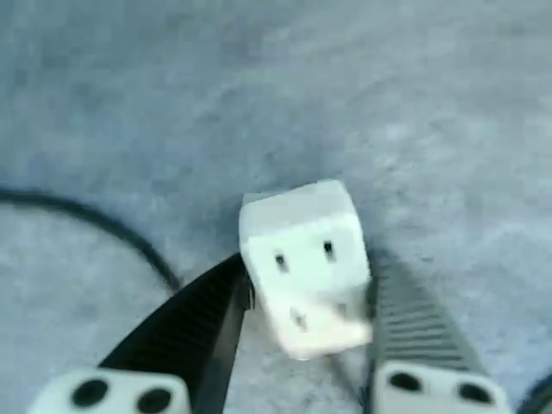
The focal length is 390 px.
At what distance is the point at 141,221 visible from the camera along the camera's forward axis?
11.2 centimetres

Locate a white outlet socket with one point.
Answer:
[304, 259]

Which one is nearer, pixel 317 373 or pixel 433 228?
pixel 433 228

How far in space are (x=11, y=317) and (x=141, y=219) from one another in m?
0.073

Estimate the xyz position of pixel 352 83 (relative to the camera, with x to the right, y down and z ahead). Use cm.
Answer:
(1.7, -2.7, 8.6)

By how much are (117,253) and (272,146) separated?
0.060 metres

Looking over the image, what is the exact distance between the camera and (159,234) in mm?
114

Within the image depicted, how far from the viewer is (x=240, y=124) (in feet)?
0.306

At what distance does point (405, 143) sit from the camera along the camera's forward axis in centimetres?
9.3

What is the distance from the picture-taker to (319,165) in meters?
0.098

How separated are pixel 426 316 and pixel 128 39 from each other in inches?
3.69

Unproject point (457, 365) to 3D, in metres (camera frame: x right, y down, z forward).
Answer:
(0.037, 0.032, 0.080)

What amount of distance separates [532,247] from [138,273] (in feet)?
0.379

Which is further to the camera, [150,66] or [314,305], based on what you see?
[314,305]

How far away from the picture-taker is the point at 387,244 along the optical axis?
110 millimetres

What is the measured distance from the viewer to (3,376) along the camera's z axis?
0.531 ft

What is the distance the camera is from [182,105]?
92 millimetres

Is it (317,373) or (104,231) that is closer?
(104,231)
